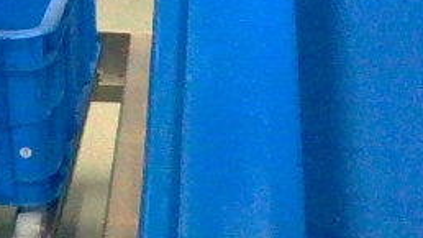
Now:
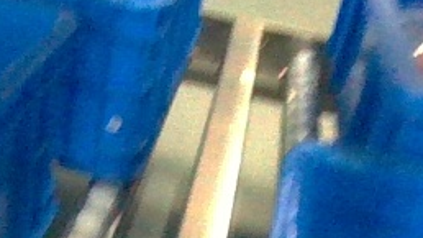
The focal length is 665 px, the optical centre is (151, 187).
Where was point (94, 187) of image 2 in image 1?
[20, 216]
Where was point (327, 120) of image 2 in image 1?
hidden
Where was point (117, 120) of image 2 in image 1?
[27, 148]
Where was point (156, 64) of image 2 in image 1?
[54, 88]
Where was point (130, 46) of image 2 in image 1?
[24, 77]
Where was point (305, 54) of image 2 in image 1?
hidden
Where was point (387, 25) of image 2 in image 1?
hidden
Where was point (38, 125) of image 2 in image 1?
out of view
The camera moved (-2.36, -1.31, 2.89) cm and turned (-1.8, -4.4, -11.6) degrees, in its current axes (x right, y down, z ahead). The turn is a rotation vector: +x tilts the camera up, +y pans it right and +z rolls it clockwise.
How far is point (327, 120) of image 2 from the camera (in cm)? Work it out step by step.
Match in image 1: hidden, so can't triangulate
Depth ≈ 76.2 cm
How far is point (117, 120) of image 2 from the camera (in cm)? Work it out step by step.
Match in image 1: (27, 148)
Lens distortion: small
Without the rotation = (27, 148) rotated by (1.8, 4.4, 11.6) degrees = (91, 109)
Disparity in x = 91 - 117 = -26 px
Pixels from centre = 91 - 151 = -60 px
Depth = (focal length * move right - pixels from centre * move ahead) / disparity = (665 * (-2.36) - (-60) * 2.89) / (-26) = (-1569.4 - (-173.4)) / (-26) = -1396 / (-26) = 53.7 cm
